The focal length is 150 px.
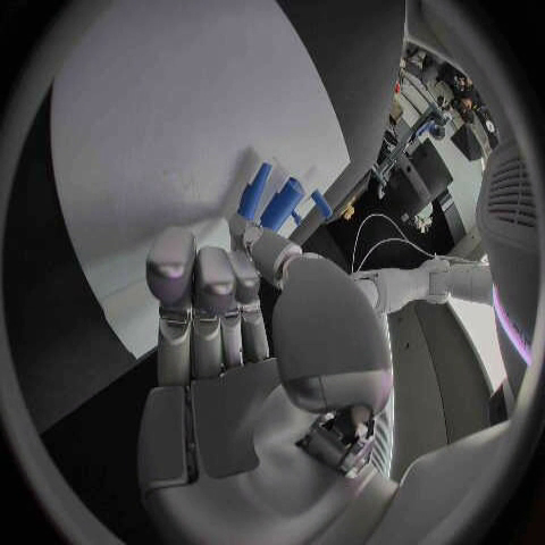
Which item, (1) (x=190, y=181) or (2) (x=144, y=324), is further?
(2) (x=144, y=324)

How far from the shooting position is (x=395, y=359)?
1.52 metres

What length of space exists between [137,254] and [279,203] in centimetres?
12.4

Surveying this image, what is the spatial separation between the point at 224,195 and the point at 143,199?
63 mm

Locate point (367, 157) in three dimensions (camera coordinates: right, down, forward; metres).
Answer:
(0.287, -0.264, 0.338)

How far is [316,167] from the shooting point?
183 mm

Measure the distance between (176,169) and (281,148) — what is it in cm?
8.6

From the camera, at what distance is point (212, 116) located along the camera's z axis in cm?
6.0

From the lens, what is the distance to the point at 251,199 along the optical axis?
0.376 ft

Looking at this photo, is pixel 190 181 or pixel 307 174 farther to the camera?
pixel 307 174

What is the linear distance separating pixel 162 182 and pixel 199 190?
0.03 m

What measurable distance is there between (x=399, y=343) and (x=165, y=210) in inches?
103.99

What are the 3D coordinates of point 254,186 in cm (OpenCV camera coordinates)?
(-1.0, -5.2, 11.0)

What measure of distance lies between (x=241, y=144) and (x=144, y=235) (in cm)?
8.1

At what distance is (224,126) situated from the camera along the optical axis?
0.07 metres

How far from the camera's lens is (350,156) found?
9.67 inches

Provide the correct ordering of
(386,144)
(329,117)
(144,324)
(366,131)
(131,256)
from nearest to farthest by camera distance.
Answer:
1. (131,256)
2. (329,117)
3. (144,324)
4. (366,131)
5. (386,144)

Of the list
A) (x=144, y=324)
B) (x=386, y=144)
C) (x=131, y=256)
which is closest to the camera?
(x=131, y=256)

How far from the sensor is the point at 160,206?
0.08 meters

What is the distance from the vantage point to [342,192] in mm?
485

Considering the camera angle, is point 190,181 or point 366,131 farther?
point 366,131

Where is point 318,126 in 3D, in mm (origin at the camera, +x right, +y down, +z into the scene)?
(49, -112, 117)

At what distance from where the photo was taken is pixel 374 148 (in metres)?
0.31
